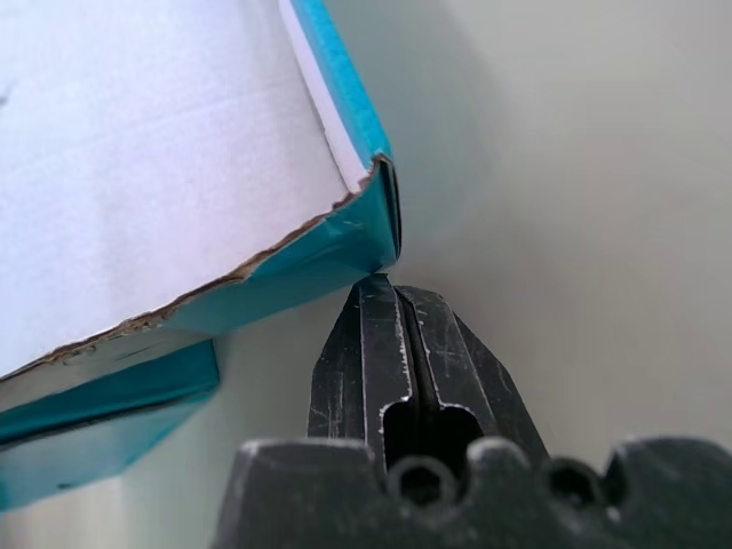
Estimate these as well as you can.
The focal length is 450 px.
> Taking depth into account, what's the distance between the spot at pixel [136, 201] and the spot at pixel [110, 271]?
About 2.3 cm.
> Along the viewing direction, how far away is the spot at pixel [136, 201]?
That's 13.7 cm.
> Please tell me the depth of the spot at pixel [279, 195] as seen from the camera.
I'd estimate 12.4 cm.
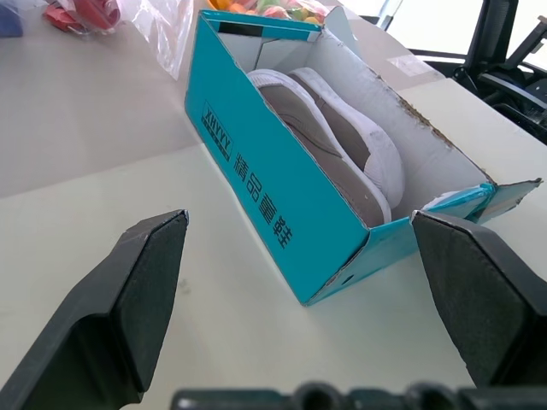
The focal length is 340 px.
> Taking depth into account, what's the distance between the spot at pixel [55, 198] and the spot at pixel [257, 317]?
About 15.0 cm.
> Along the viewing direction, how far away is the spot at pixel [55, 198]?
That's 21.6 cm.
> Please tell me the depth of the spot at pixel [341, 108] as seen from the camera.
I'd estimate 27.9 cm.
